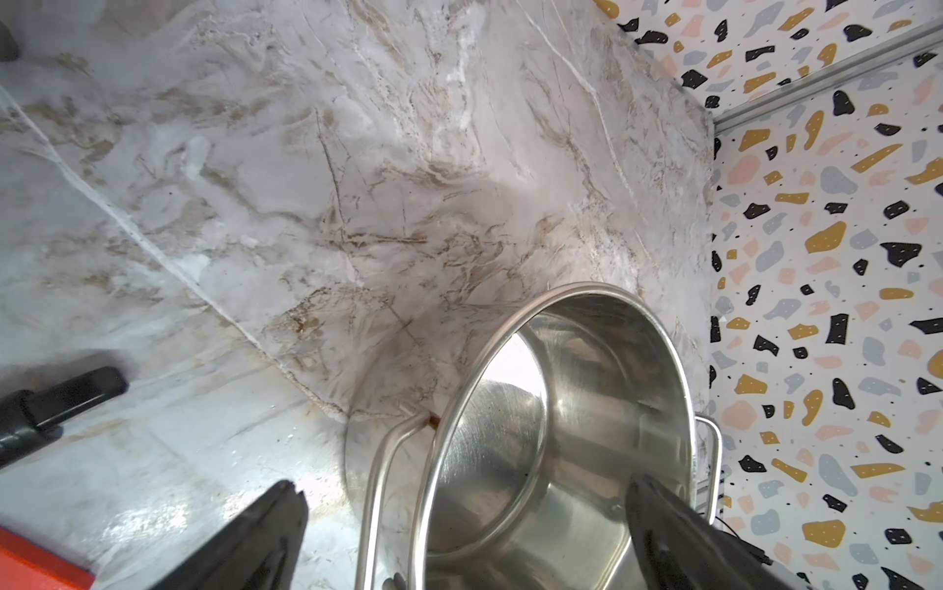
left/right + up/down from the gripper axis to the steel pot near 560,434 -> 112 mm to the right, 214 mm down
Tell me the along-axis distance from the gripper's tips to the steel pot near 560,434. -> roughly 222 mm
